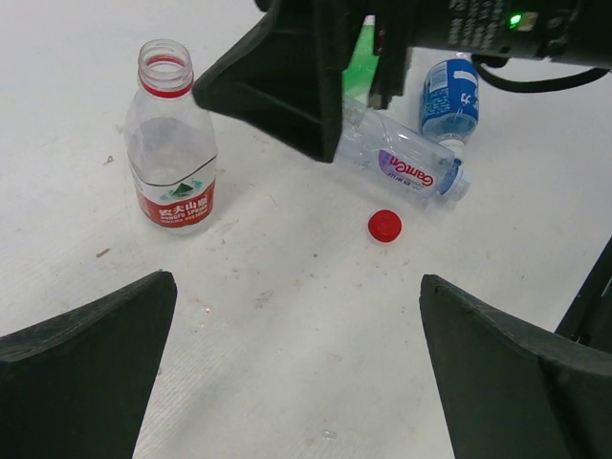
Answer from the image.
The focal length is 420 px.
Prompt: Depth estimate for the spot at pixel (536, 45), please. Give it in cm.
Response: 15.6 centimeters

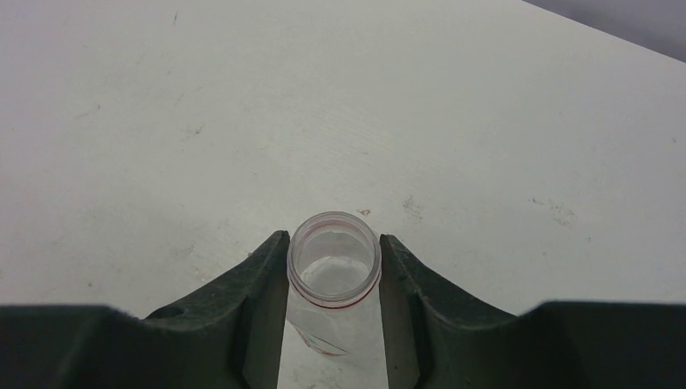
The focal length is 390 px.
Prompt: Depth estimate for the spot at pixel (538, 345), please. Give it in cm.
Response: 3.6 centimeters

